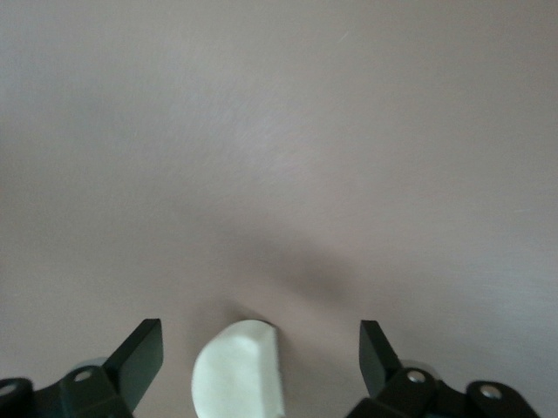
The direct distance between the small pale bun at pixel (240, 373) and point (179, 386) works out to 2.4 inches.
Point (539, 313) and point (153, 87) are 10.1 inches apart.
Measured from the camera, the closer of point (153, 87) and point (404, 64) is point (404, 64).
In the real scene, point (404, 64) and point (503, 151) are separated by 2.8 inches, point to point.
